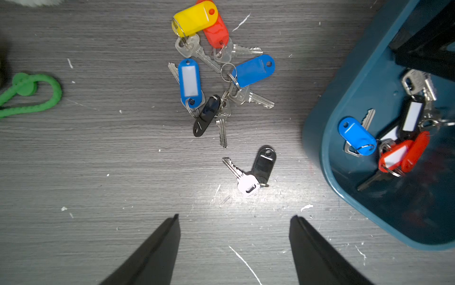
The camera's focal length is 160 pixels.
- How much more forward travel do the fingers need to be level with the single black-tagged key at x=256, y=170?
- 3.5 inches.
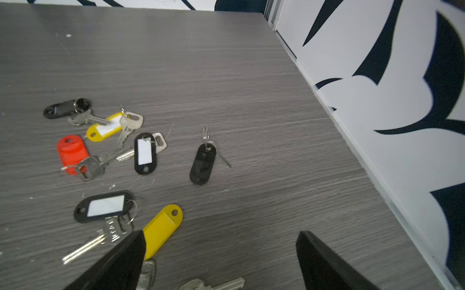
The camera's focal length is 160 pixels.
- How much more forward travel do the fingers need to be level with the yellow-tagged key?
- 1.5 inches.
